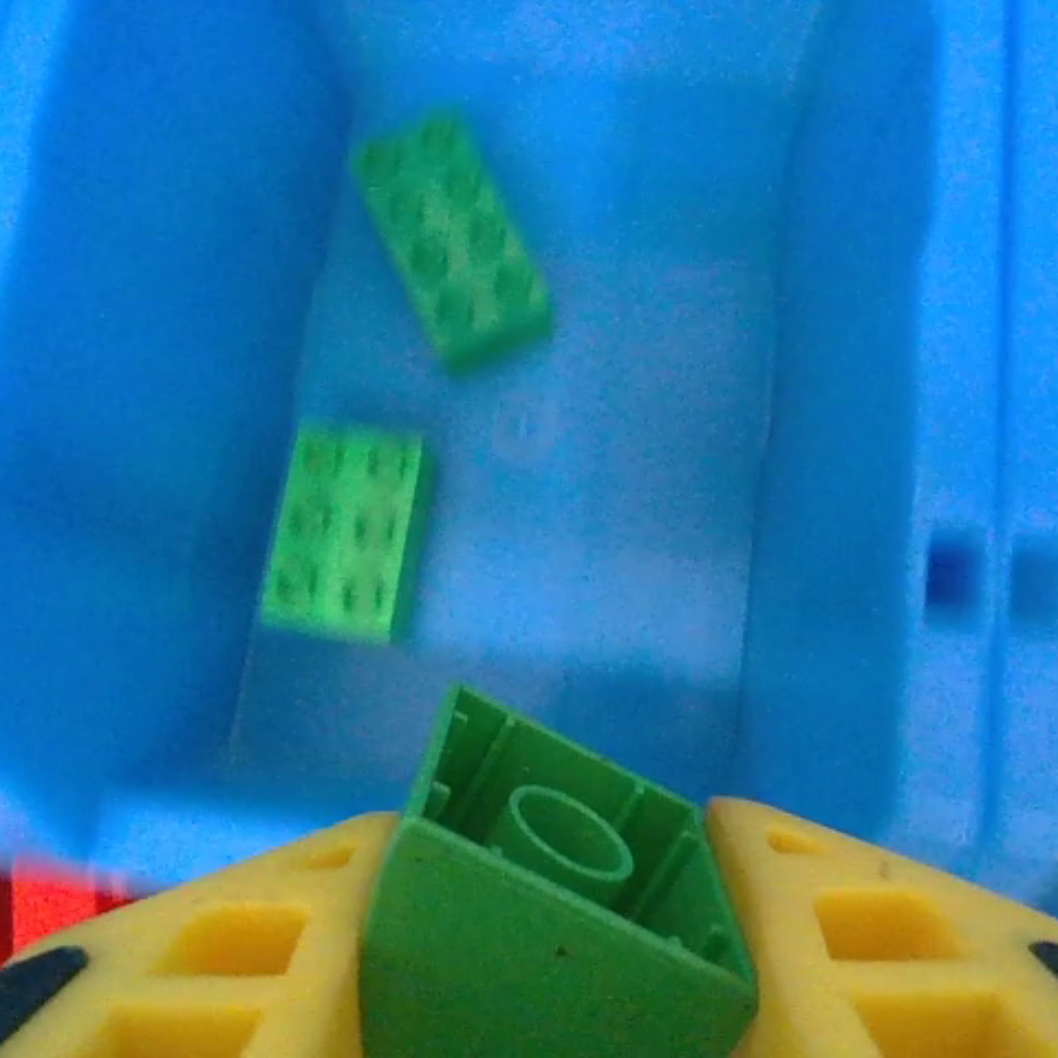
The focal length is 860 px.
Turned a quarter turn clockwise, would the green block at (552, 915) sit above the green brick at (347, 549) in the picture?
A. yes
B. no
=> B
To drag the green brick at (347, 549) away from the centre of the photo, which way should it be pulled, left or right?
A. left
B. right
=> A
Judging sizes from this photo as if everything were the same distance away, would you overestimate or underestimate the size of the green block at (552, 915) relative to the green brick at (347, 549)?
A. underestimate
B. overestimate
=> B
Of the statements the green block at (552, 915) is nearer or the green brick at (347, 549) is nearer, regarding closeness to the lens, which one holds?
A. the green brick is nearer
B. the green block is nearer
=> B
